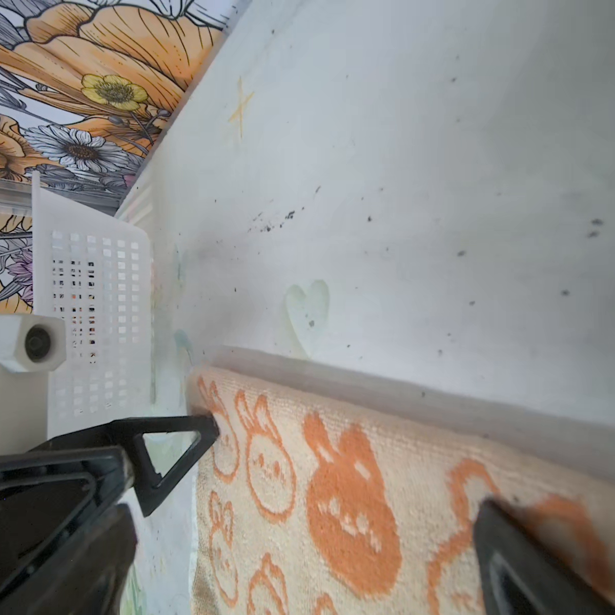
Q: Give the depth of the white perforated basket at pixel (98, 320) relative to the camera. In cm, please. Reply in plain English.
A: Depth: 34 centimeters.
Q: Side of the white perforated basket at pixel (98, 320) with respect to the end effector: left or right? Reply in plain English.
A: Left, that's it.
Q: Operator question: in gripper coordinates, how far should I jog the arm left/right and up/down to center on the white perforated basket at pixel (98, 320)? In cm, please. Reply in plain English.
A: Shift 20 centimeters to the left and 6 centimeters down.
